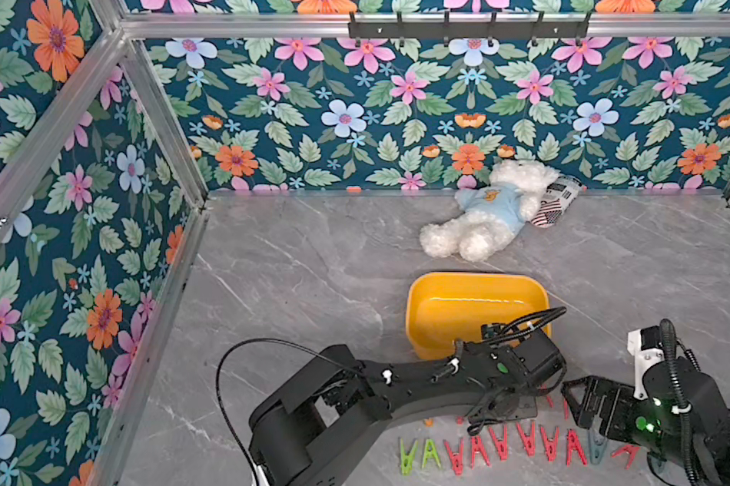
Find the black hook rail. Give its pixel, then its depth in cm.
(398, 28), 93.7 cm
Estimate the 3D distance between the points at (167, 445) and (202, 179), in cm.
58.9
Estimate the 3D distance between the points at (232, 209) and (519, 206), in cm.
62.0
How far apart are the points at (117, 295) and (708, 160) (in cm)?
119.1
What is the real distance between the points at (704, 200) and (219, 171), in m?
1.055
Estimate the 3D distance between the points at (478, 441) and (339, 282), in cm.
40.3
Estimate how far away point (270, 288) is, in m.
1.072
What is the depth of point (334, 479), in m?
0.503
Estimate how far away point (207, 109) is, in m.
1.104
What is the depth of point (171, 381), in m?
0.959
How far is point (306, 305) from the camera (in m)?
1.051
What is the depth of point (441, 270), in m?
1.070
